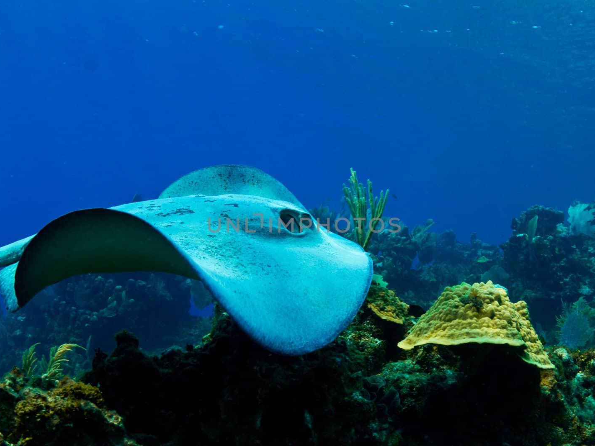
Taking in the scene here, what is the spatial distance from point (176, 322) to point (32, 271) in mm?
11567

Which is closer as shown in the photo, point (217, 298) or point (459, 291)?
point (217, 298)

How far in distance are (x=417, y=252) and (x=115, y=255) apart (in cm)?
1547

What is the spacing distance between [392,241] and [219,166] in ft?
35.0

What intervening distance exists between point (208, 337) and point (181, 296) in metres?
10.5

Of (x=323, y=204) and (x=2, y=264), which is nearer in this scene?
(x=2, y=264)

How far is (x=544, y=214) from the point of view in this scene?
1385cm

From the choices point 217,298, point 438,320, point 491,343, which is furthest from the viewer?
point 438,320

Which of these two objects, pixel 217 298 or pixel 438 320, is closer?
pixel 217 298

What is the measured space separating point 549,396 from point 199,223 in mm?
3265

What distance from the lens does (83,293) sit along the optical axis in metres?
11.7

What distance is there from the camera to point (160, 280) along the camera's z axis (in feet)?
41.4

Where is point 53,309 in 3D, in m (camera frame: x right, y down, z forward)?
(-9.18, 3.24, 11.97)

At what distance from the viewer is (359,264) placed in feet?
7.88

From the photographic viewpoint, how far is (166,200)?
3.03 metres

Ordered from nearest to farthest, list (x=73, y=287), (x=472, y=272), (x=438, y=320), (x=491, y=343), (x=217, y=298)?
(x=217, y=298) < (x=491, y=343) < (x=438, y=320) < (x=73, y=287) < (x=472, y=272)

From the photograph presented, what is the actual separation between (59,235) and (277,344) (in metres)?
1.28

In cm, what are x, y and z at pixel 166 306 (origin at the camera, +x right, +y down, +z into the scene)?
(-497, 315, 1203)

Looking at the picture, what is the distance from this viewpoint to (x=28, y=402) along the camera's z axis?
4.61 feet

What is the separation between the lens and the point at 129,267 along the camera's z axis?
2.14m

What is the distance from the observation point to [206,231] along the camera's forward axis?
2.37 m

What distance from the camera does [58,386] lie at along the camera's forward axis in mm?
1638

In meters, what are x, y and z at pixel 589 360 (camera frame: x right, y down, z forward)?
(3.50, 1.64, 3.70)
